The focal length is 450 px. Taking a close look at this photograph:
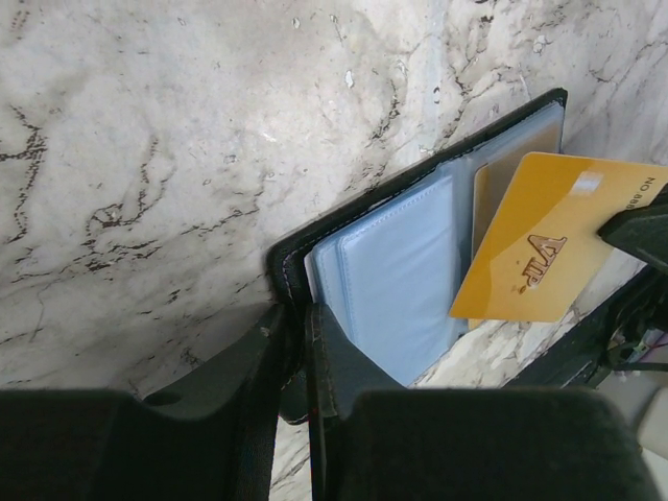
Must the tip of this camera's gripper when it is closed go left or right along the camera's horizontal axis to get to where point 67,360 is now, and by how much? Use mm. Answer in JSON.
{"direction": "left", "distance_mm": 55}

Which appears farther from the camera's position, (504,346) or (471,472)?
(504,346)

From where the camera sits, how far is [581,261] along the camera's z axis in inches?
7.41

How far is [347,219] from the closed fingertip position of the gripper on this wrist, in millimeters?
35

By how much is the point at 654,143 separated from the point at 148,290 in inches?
13.21

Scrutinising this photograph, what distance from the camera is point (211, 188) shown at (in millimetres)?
119

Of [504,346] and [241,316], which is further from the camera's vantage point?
[504,346]

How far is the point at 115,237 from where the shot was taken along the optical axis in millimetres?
107

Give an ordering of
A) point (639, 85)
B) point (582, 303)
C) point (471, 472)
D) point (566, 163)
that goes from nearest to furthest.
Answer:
point (471, 472) < point (566, 163) < point (639, 85) < point (582, 303)

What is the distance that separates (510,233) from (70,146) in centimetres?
15.0

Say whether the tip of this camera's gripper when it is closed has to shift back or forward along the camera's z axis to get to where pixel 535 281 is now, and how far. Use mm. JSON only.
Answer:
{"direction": "forward", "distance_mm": 46}

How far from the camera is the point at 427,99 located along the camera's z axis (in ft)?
0.514

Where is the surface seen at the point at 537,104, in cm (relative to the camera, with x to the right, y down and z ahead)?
(8.7, -6.2, 19.6)

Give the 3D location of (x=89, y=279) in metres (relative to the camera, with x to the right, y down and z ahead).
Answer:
(-0.060, 0.007, 0.107)

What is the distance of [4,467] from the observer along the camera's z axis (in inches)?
1.15

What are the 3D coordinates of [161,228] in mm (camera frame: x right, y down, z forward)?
(-44, -6, 114)

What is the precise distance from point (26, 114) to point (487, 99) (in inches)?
6.07

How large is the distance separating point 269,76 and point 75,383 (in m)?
0.095

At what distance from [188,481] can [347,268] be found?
104 millimetres

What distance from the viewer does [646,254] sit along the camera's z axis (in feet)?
0.577

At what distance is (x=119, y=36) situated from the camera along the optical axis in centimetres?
9.2

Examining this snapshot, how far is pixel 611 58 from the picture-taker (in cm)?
22.6

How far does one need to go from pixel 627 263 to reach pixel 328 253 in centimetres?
33.6

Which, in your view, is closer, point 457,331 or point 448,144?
point 448,144

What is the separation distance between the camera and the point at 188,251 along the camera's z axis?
121mm

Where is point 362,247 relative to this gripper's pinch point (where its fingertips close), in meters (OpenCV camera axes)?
(0.022, -0.021, 0.003)

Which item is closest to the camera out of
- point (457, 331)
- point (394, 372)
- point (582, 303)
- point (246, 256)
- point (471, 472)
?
point (471, 472)
